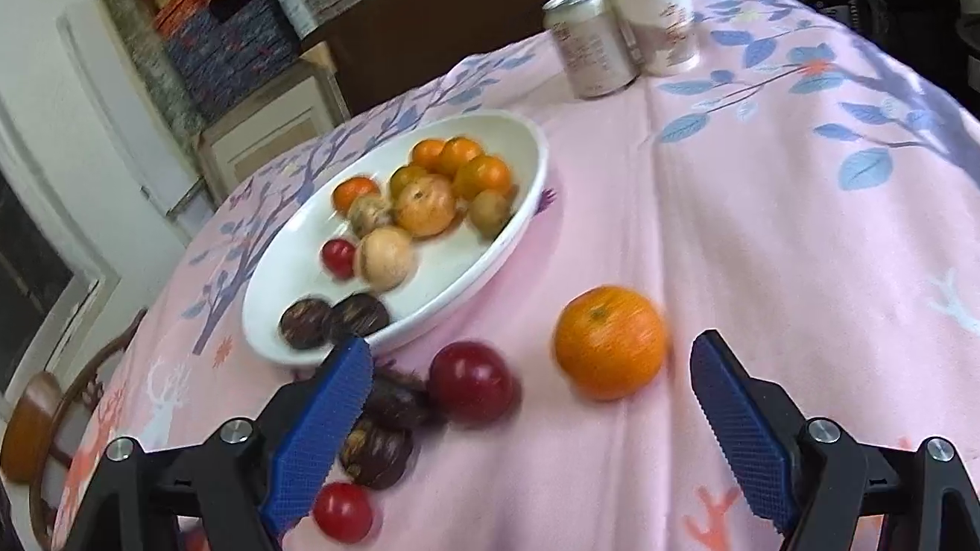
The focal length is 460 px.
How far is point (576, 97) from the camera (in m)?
0.418
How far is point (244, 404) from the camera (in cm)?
26.2
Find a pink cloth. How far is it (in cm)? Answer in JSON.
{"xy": [805, 201], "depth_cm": 20.0}
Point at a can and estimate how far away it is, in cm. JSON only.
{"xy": [589, 40], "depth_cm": 36.6}
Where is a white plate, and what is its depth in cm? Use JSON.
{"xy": [288, 272], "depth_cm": 34.6}
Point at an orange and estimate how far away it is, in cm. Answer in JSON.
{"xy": [610, 336], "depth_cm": 16.5}
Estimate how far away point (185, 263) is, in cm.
51.6
